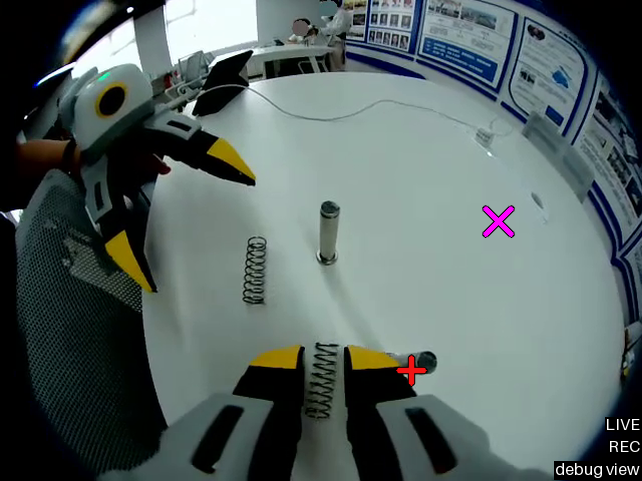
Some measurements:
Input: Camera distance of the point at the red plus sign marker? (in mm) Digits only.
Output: 81
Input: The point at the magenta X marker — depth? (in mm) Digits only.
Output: 203
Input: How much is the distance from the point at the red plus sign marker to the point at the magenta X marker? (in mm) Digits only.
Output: 236
